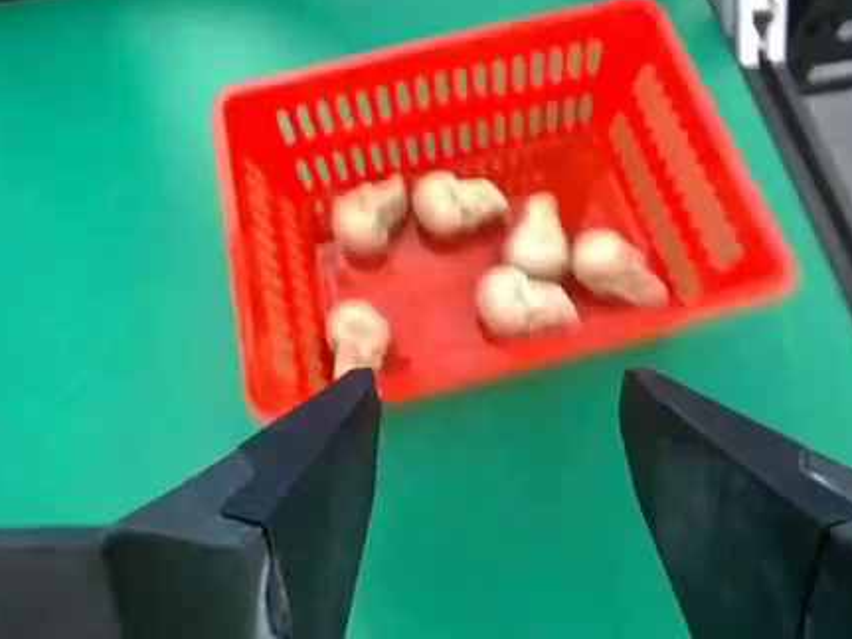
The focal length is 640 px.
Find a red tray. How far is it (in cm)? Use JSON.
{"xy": [550, 103], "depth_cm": 23.8}
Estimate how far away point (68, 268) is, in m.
0.25
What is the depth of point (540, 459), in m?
0.21
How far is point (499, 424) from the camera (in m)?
0.22
